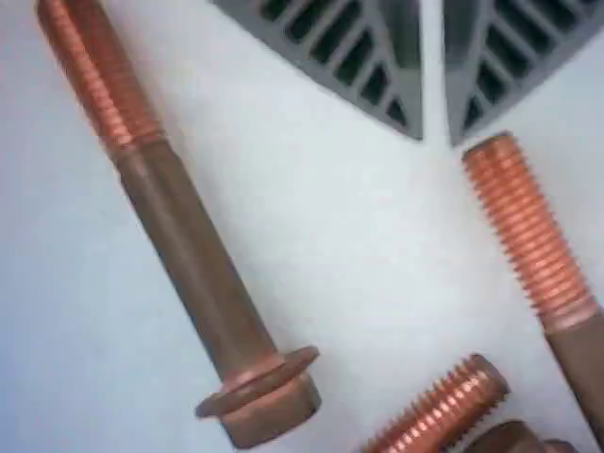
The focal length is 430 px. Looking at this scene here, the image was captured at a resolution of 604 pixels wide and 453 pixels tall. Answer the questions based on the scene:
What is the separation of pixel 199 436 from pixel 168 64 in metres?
0.127

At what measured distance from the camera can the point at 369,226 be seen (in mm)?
155

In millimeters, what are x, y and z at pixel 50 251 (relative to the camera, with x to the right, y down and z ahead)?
(-80, 10, 143)

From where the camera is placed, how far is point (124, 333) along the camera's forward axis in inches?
5.64

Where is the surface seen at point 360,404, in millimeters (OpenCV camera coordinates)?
(24, 64, 150)

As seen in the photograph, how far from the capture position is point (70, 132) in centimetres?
14.6

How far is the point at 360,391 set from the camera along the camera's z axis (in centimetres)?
15.0

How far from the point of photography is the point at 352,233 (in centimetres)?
15.4

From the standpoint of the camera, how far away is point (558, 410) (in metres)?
0.156

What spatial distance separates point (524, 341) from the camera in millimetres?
158

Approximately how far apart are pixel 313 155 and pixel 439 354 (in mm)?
84

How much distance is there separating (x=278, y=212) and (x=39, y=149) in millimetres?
83

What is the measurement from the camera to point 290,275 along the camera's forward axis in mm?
151

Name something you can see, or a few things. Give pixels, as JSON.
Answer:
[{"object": "bolt", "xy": [190, 249]}]

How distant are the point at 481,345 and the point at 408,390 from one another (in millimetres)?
31
